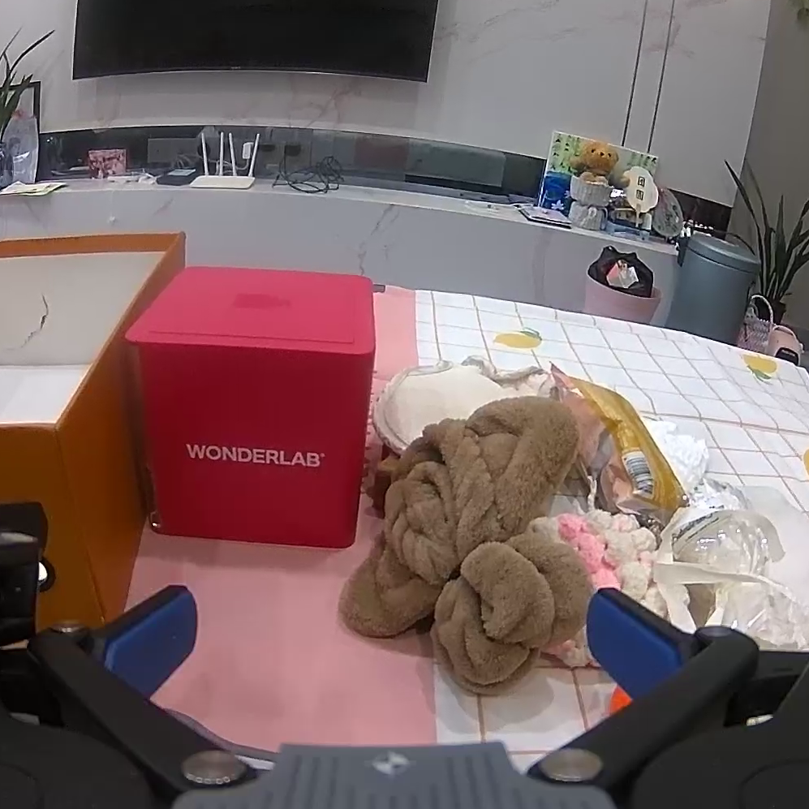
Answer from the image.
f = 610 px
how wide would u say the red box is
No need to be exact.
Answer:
It measures about 11 centimeters.
